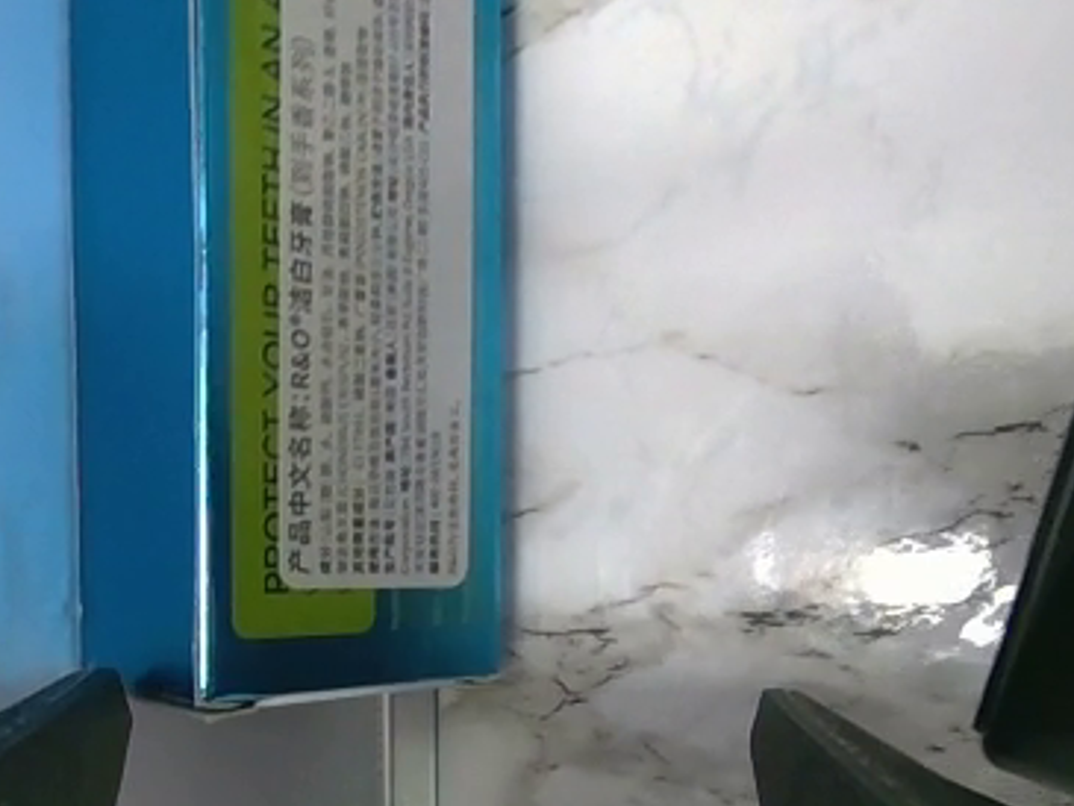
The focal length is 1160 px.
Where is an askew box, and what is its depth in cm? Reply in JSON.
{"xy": [283, 13], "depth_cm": 14.3}
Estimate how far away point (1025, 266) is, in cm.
13.9
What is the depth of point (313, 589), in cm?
14.7
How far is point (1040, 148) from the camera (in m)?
0.138
